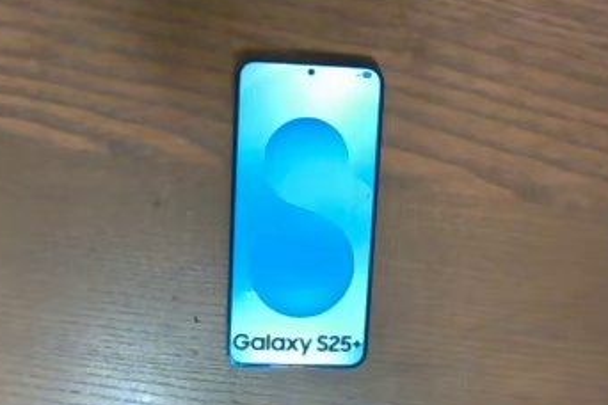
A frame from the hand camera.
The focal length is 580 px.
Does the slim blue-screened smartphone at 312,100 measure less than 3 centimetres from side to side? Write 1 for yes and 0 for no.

0

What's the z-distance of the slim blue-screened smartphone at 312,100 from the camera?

Around 292 millimetres.

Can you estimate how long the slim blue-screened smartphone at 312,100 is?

Probably 157 millimetres.

